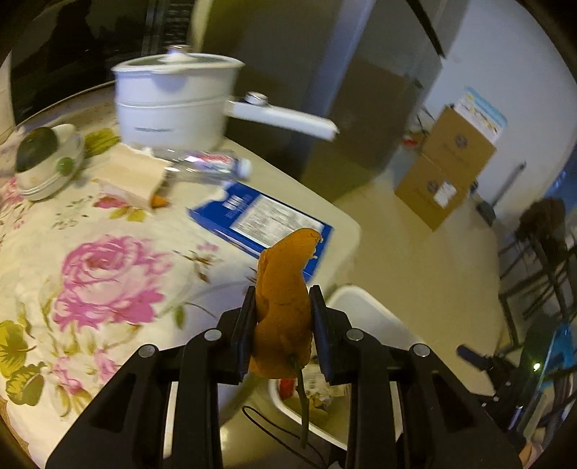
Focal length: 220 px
> The spot at pixel (x=371, y=310) — depth?
331mm
> Based on this photo, what's the distance between the spot at pixel (x=371, y=310) and the spot at pixel (x=146, y=150)?
423mm
> Please tell me the depth of the spot at pixel (x=258, y=69) as seen from the camera.
444mm
> What's the range from the camera to the spot at pixel (x=146, y=150)?
254mm
